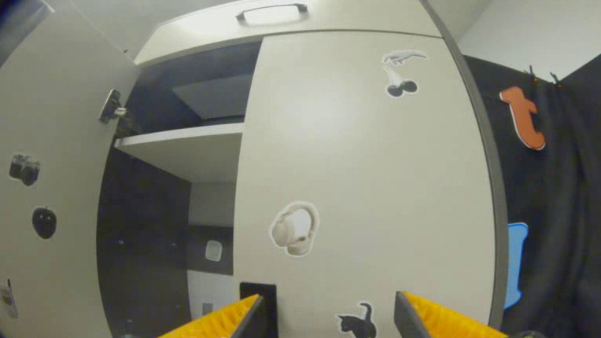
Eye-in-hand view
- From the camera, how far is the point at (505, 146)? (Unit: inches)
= 22.3
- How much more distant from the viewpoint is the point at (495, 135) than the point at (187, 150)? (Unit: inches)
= 8.0
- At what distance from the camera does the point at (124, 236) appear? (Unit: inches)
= 13.2
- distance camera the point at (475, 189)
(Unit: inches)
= 7.9
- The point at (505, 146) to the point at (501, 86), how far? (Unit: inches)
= 10.7
